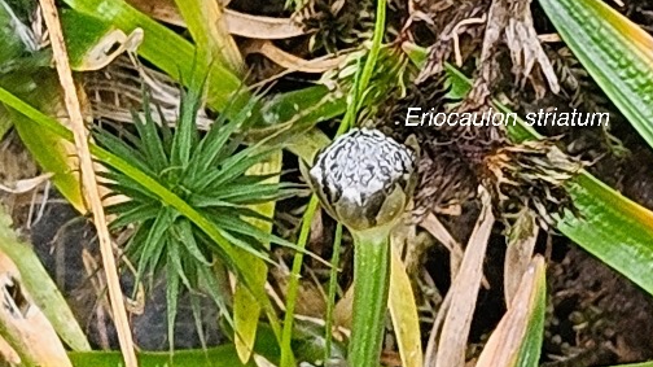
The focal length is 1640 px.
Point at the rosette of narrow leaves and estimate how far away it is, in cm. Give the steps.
Position in the image: (198, 188)
Edges: (170, 336), (191, 90)
Span in the image = sqrt((191 - 170)**2 + (336 - 90)**2) = 247 px
True span ~ 1.2 cm
Distance = focal length * true span / span in the image = 1640 * 1.2 / 247 = 8.0 cm
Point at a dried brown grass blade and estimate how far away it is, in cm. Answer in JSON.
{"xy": [463, 309], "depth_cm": 8.4}
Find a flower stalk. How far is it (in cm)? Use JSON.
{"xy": [369, 218], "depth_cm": 6.7}
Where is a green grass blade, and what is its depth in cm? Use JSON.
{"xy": [131, 22], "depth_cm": 8.3}
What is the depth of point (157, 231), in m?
0.08
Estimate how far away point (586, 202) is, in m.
0.08
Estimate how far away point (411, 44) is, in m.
0.08
